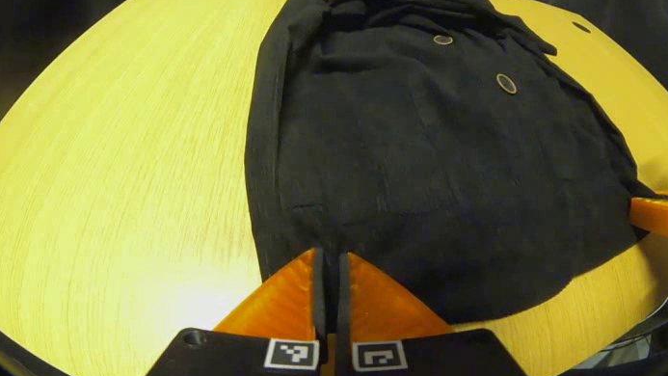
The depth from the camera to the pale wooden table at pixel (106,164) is 0.162 meters.
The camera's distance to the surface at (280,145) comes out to 0.178 meters.
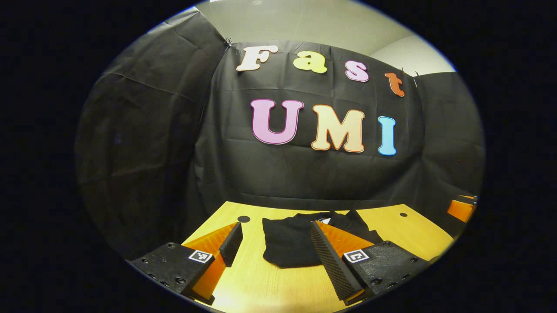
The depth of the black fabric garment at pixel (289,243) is 0.342 meters.
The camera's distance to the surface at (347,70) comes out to 0.668 meters.
